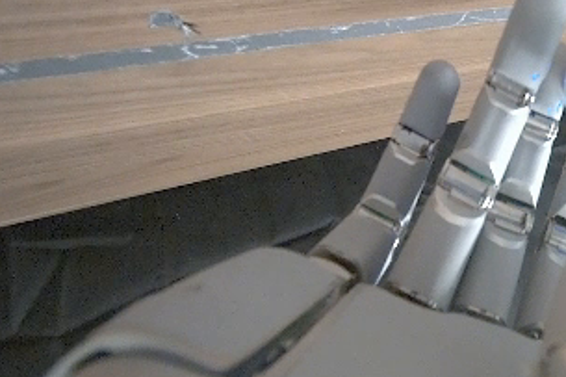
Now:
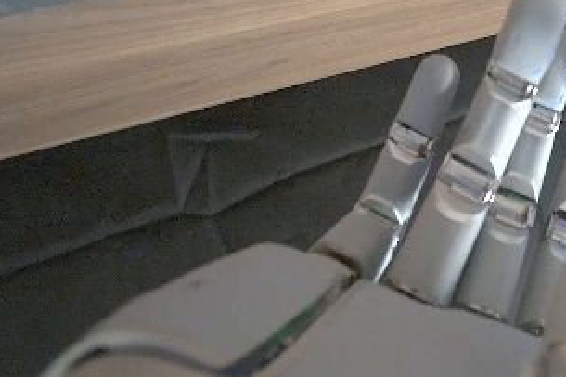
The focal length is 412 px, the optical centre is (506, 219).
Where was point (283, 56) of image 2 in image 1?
[172, 154]
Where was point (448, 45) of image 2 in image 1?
[356, 143]
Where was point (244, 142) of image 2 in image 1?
[114, 247]
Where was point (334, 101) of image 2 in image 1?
[230, 199]
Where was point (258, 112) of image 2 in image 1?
[137, 214]
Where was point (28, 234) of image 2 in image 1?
out of view
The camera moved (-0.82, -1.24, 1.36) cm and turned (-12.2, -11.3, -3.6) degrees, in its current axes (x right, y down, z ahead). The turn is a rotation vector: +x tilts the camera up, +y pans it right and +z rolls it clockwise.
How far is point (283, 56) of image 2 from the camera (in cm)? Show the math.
Match in image 1: (172, 154)
Lens distortion: small, but non-square pixels can throw off triangulation
Estimated depth ≈ 38.7 cm
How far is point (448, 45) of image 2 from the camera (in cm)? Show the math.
Match in image 1: (356, 143)
Lens distortion: small, but non-square pixels can throw off triangulation
Estimated depth ≈ 51.1 cm
